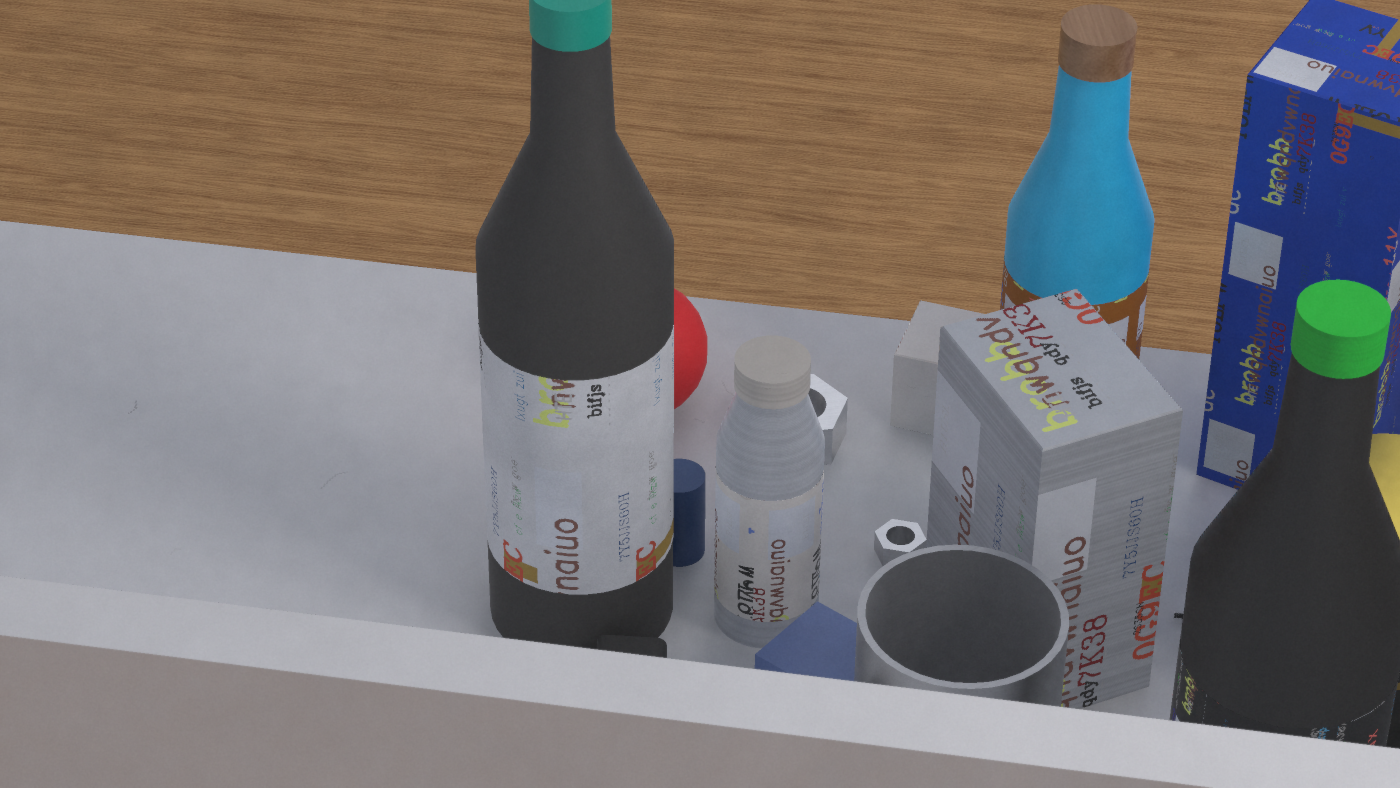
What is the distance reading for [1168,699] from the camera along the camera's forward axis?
1.408 meters

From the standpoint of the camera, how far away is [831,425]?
4.949ft

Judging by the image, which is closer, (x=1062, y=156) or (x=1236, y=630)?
(x=1236, y=630)

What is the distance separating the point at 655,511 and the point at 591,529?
3.0 cm

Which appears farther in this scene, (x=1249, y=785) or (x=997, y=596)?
(x=997, y=596)

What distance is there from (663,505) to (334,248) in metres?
1.359

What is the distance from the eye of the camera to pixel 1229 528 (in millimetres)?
1172

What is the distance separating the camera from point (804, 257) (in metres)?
2.710

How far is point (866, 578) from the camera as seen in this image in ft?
4.799

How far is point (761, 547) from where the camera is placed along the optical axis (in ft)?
4.574

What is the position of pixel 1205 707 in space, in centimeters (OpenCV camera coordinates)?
(17.4, 10.8, 119.9)

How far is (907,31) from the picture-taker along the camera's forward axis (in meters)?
2.958

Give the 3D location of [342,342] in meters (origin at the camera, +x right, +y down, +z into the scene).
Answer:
(-0.162, -0.023, 1.584)

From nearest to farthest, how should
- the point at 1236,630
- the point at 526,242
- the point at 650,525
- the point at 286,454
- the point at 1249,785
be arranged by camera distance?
the point at 1249,785
the point at 1236,630
the point at 526,242
the point at 650,525
the point at 286,454

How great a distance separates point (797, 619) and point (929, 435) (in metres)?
0.178

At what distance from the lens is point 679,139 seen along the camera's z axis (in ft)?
9.293

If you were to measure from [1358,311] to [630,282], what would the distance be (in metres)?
0.305
